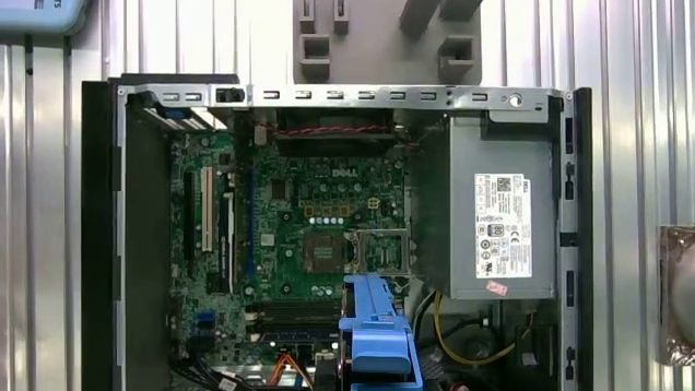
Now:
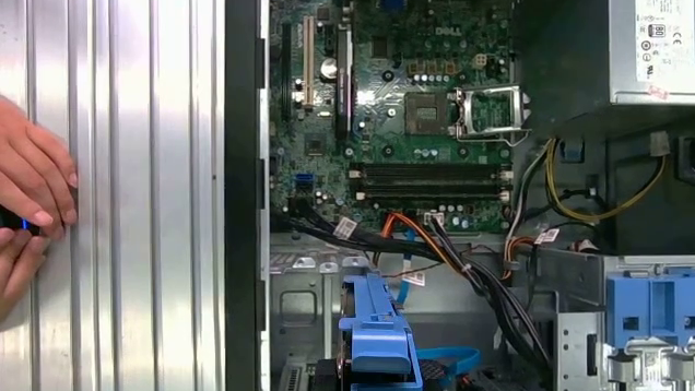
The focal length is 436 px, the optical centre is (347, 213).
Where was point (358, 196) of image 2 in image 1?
[253, 338]
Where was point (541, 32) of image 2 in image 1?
[422, 188]
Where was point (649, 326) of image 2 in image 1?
out of view
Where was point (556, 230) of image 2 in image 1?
hidden
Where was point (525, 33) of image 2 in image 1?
[415, 178]
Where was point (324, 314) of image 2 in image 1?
out of view
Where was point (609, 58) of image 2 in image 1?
[450, 257]
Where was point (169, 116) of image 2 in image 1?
hidden
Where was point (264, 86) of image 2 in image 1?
[121, 300]
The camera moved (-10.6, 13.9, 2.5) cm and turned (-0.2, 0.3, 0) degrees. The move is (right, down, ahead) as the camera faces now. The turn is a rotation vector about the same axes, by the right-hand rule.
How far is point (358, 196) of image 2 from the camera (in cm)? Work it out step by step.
Same point in image 1: (253, 338)
Lens distortion: small
Without the rotation = (253, 338) rotated by (0.2, -0.3, 0) degrees = (251, 336)
Parallax in y = 336 - 196 = 140 px
Pixels from centre = 336 - 213 = 123 px
Depth = (focal length · move down - pixels from centre · move ahead) / parallax = (436 · 13.9 - 123 · 2.5) / 140 = (6060.4 - 307.5) / 140 = 5752.9 / 140 = 41.1 cm
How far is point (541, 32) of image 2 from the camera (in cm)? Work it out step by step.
Same point in image 1: (422, 188)
Lens distortion: small
Without the rotation = (422, 188) rotated by (0.2, -0.3, 0) degrees = (420, 186)
Parallax in y = 186 - 32 = 154 px
Pixels from centre = 186 - 213 = -27 px
Depth = (focal length · move down - pixels from centre · move ahead) / parallax = (436 · 13.9 - (-27) · 2.5) / 154 = (6060.4 - (-67.5)) / 154 = 6127.9 / 154 = 39.8 cm
